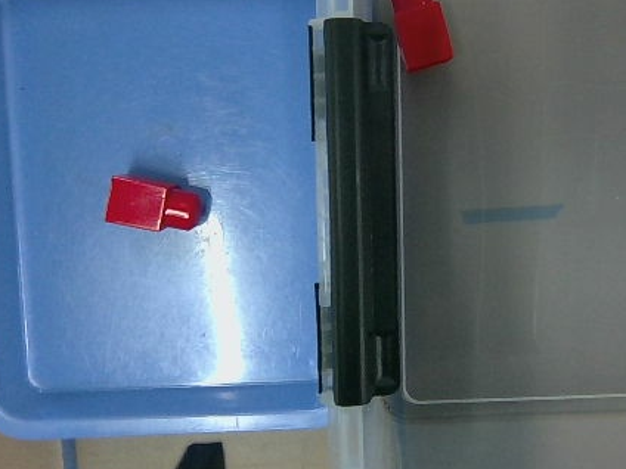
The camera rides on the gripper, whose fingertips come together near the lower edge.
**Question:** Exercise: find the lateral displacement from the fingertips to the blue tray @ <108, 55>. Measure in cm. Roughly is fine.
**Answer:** Left 20cm

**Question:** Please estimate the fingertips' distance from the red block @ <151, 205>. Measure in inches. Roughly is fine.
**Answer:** 13in

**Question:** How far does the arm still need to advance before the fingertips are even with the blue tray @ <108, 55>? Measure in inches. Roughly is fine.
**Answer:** 13in

